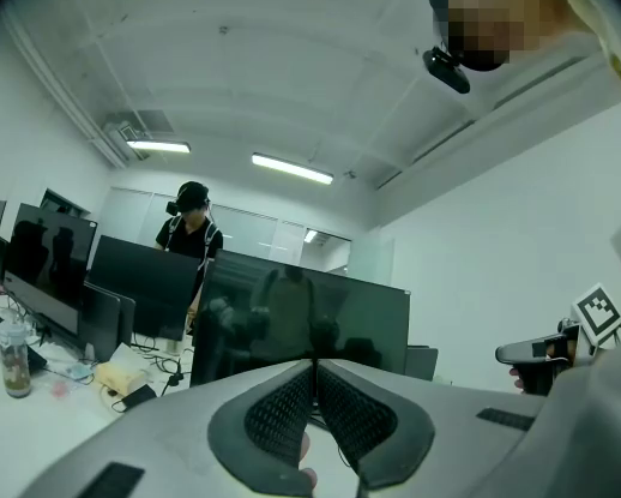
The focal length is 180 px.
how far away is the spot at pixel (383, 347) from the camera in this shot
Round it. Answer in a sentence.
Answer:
Looking through the camera, the spot at pixel (383, 347) is about 0.5 m away.
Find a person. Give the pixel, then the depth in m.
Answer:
(190, 225), 1.1 m
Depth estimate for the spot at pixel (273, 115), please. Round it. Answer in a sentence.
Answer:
The range from the camera to the spot at pixel (273, 115) is 2.3 m.
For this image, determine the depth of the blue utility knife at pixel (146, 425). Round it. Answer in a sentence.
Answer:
The camera can't see the blue utility knife from here.
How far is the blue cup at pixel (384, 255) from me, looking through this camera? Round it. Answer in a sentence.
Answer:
I'd need a view that shows the blue cup, and this one doesn't.
